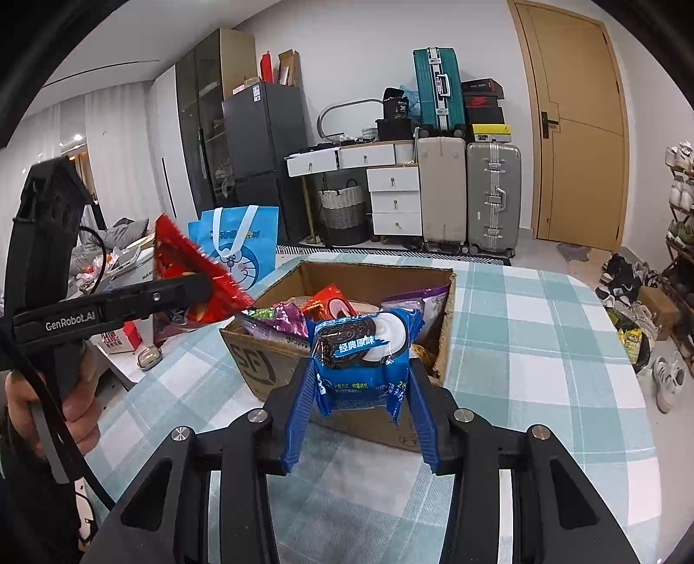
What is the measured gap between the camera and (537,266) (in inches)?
55.88

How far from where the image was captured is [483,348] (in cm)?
31.0

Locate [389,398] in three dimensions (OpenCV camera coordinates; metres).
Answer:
(0.013, 0.043, 0.112)

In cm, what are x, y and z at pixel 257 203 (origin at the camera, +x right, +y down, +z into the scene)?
(-87.1, -83.1, 205.7)

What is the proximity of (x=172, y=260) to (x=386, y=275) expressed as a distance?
0.725 ft

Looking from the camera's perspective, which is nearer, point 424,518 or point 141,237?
point 424,518

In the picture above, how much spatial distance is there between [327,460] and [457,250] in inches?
66.48

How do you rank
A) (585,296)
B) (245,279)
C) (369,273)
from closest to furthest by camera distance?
(369,273) → (585,296) → (245,279)

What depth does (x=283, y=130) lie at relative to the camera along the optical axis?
1770mm

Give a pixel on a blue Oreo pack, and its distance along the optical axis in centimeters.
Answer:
[362, 352], 11.2 centimeters

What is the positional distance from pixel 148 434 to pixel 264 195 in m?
2.113

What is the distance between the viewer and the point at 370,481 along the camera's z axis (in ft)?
0.619

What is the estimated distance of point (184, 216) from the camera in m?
2.586

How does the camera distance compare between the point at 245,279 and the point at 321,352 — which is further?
the point at 245,279

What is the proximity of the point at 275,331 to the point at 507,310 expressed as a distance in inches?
13.27

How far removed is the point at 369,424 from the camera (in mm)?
205

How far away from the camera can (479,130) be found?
1301 millimetres

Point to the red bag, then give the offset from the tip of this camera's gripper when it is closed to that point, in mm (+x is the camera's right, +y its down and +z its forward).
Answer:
(191, 265), offset (-109, -59, 16)

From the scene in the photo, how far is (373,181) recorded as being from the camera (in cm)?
165.6
